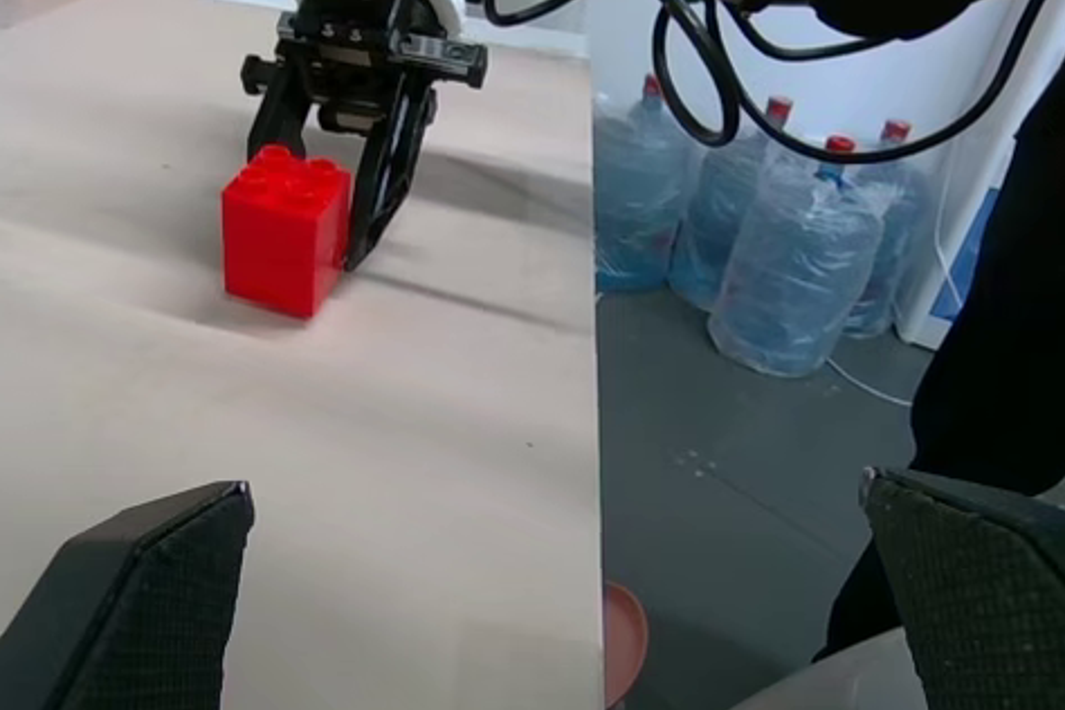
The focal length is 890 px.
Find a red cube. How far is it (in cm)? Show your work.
Pixel: (284, 207)
Endpoints: (280, 312), (288, 150)
Apparent size = √((288 - 280)² + (312 - 150)²) = 162 px
True size ≈ 5.2 cm
Distance = focal length × true size / apparent size = 890 × 5.2 / 162 = 28.6 cm
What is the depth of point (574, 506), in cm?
24.0
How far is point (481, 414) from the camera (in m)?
0.269
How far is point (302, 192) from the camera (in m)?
0.268
